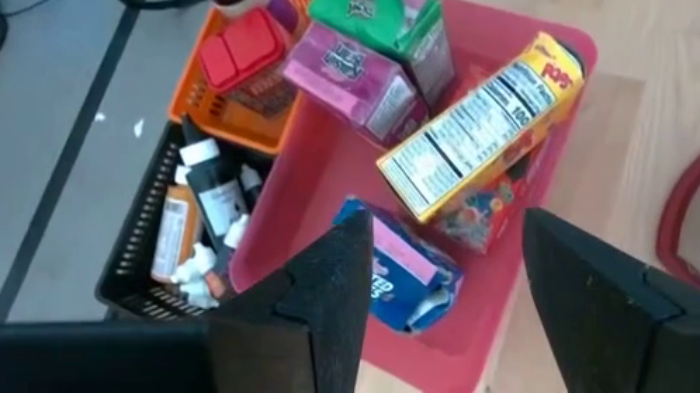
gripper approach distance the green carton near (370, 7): 19.1 cm
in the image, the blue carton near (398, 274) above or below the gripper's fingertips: below
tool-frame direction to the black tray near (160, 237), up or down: down
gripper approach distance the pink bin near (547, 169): 17.2 cm
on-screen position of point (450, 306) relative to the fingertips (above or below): below
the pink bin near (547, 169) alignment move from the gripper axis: right 8.2 cm; down 5.8 cm
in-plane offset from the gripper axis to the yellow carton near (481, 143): right 3.1 cm; down 2.7 cm
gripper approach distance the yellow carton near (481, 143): 13.3 cm
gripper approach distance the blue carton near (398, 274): 10.8 cm
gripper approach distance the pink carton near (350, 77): 17.1 cm
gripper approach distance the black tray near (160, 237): 22.4 cm
